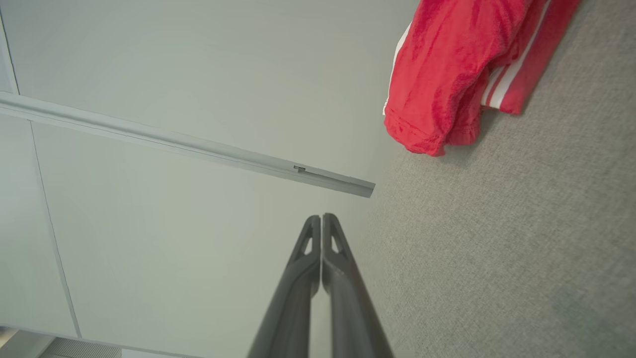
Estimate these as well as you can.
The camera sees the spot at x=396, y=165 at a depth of 36.2 cm.
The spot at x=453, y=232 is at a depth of 20.5 cm.
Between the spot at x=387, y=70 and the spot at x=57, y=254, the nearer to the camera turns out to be the spot at x=387, y=70.
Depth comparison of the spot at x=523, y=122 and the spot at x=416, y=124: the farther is the spot at x=416, y=124.
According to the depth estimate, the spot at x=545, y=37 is 15.6 cm from the camera.
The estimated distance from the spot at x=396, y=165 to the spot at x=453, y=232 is 17.5 cm.
